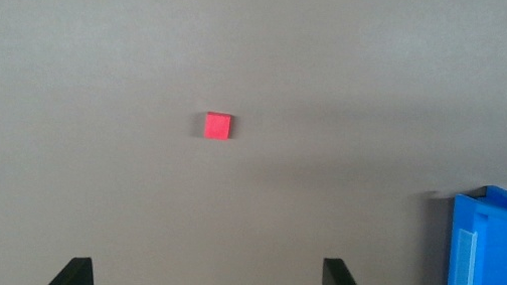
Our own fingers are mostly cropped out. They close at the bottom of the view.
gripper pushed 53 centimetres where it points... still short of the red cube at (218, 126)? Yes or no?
No.
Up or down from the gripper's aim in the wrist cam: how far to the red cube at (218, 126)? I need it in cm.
4.1 centimetres up in the tool frame.
